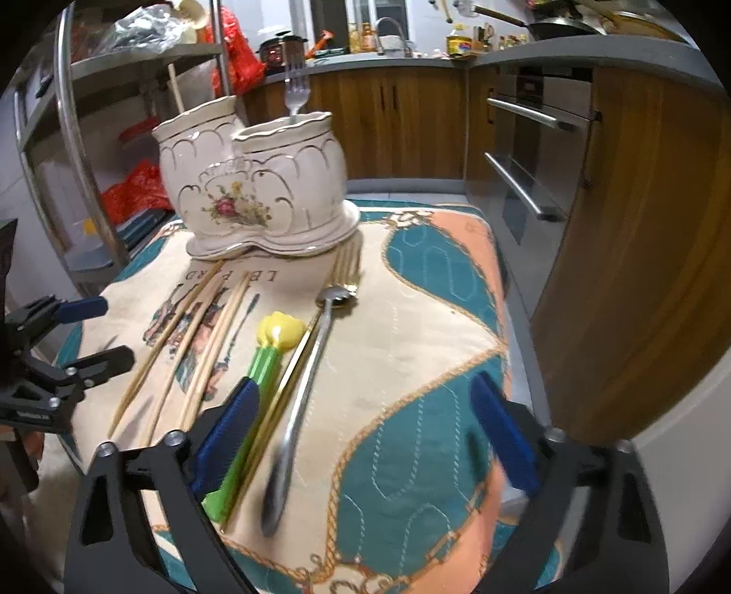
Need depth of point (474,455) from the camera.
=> 4.5 inches
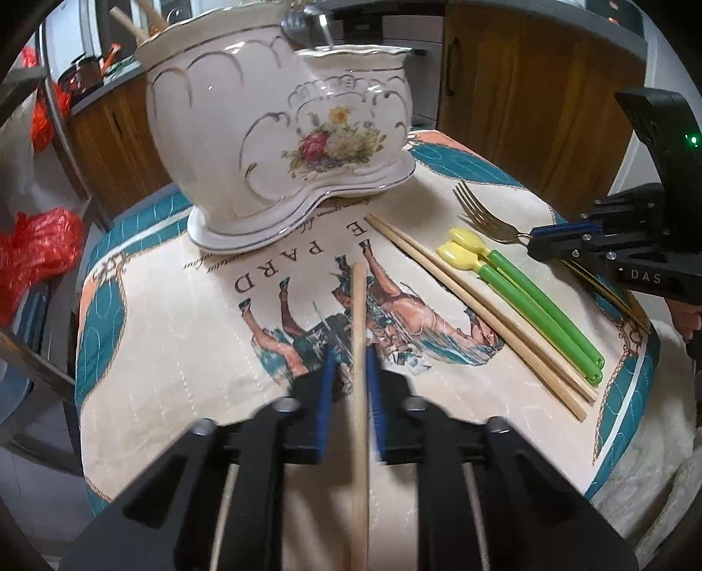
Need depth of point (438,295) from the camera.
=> 5.8 inches
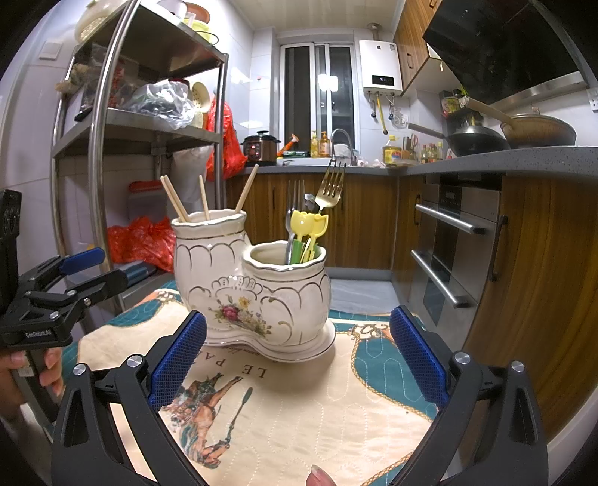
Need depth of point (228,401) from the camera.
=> 6.8 inches
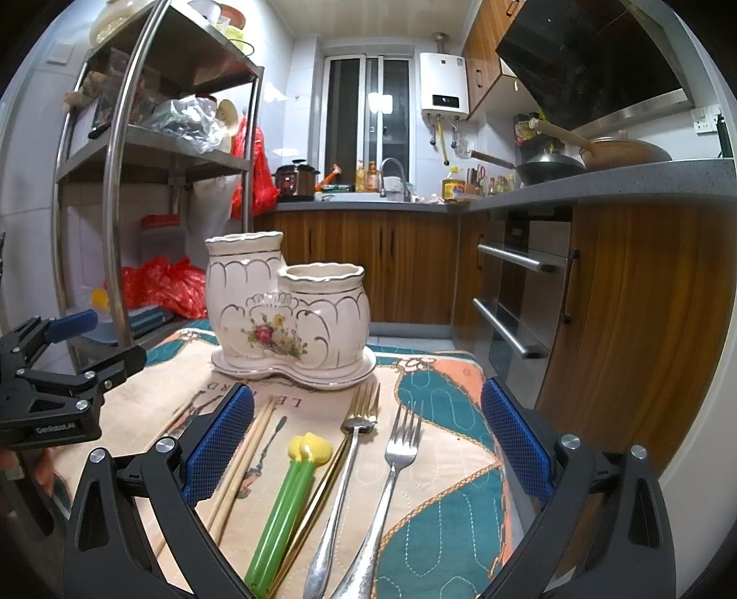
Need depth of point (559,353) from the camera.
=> 19.3 inches
